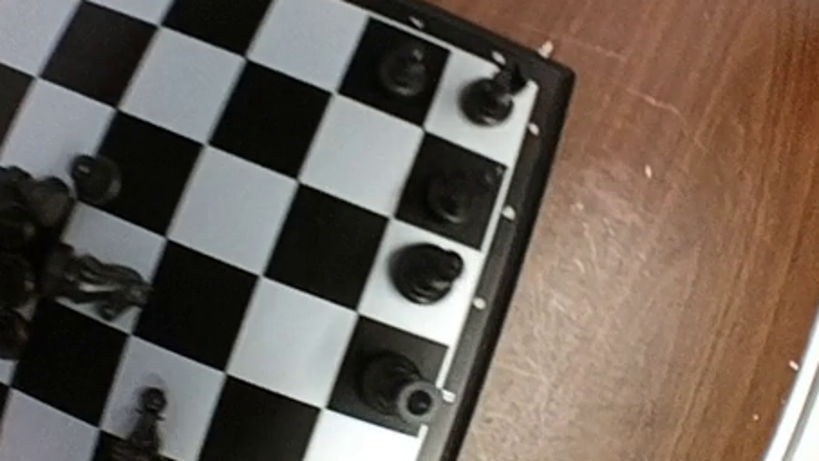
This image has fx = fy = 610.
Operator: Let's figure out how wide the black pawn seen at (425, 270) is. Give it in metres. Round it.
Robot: 0.02
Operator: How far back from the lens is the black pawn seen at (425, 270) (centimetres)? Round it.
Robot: 19
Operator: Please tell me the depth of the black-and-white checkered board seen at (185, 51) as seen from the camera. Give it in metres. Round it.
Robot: 0.19
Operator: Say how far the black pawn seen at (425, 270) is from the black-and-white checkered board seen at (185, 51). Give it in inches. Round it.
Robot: 4
